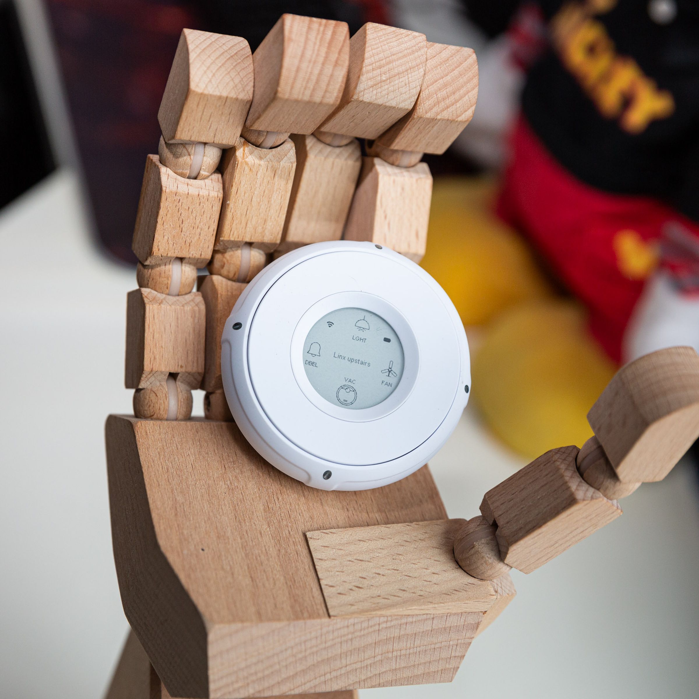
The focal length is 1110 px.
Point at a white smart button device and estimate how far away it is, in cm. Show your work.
Location: (345, 364)
Edges: (257, 276), (433, 454)
Size in pixels = √((433 - 257)² + (454 - 276)²) = 250 px
Real size ≈ 6.8 cm
Depth = focal length × real size / size in pixels = 1110 × 6.8 / 250 = 30.2 cm
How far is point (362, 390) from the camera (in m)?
0.303
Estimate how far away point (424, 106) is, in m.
0.298
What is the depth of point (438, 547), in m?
0.298
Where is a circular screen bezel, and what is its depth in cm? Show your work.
Location: (384, 301)
Edges: (277, 280), (428, 437)
Size in pixels = √((428 - 277)² + (437 - 280)²) = 218 px
Real size ≈ 5.9 cm
Depth = focal length × real size / size in pixels = 1110 × 5.9 / 218 = 30.0 cm
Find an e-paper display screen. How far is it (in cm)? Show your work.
Location: (353, 358)
Edges: (319, 319), (386, 397)
Size in pixels = √((386 - 319)² + (397 - 319)²) = 103 px
Real size ≈ 2.8 cm
Depth = focal length × real size / size in pixels = 1110 × 2.8 / 103 = 30.2 cm
